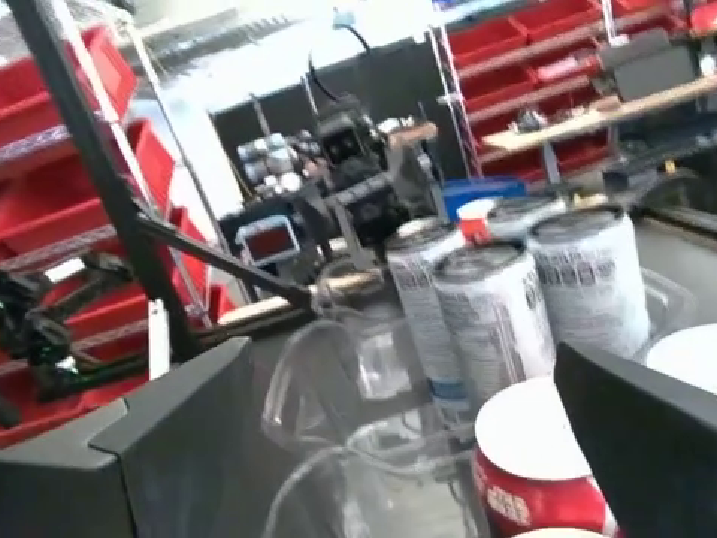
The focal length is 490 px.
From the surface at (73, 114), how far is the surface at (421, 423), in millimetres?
619 millimetres
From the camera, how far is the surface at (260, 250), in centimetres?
283.0 centimetres
